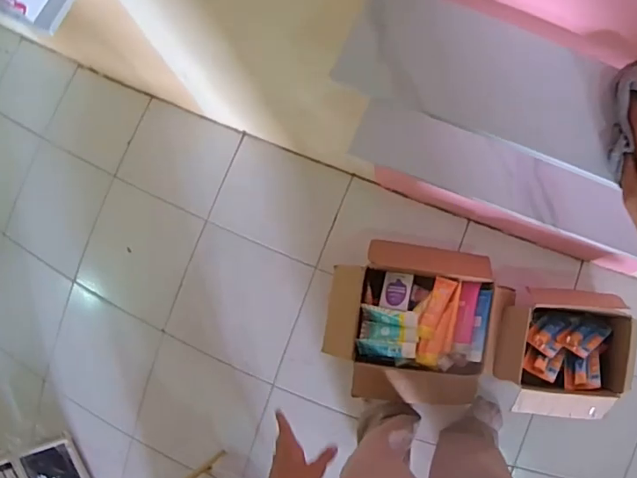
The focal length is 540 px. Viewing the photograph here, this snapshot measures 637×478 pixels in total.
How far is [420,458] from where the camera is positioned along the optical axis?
1071mm

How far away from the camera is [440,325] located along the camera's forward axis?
3.555ft

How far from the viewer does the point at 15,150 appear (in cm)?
140.3

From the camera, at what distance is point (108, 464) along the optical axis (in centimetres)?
127.4

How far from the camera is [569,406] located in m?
1.024

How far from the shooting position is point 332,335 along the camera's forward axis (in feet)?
3.870

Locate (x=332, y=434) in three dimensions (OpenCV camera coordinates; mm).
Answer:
(13, 451, 1203)

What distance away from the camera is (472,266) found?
3.794ft

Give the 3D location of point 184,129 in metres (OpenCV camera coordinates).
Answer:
(-0.353, -0.266, 1.347)

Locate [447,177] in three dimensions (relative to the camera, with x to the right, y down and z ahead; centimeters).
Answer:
(15.9, -7.6, 65.4)

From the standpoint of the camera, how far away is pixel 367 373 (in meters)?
1.116

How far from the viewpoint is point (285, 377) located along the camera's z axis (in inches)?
49.08
